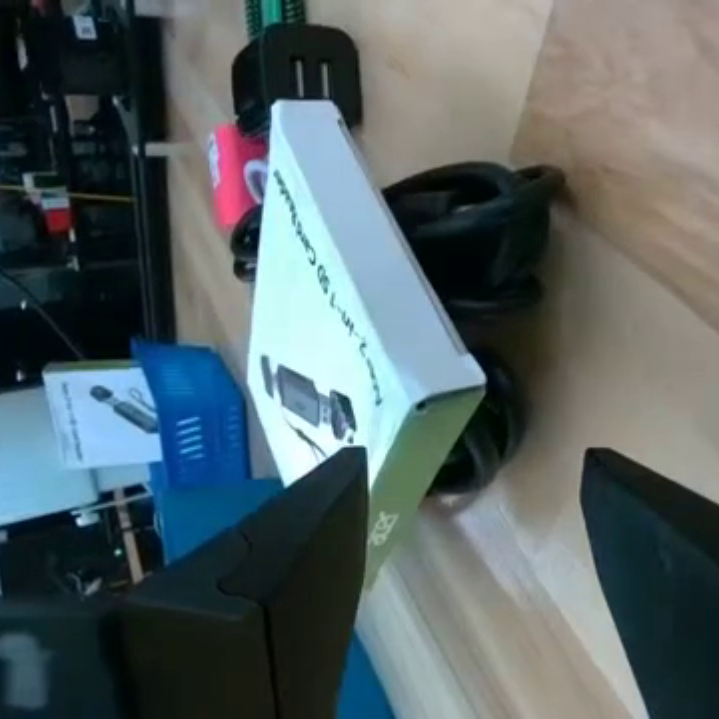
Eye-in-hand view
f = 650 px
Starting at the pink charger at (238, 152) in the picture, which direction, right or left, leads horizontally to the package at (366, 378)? right
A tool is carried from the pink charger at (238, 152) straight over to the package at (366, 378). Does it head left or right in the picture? right
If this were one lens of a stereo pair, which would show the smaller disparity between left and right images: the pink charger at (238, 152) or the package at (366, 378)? the pink charger
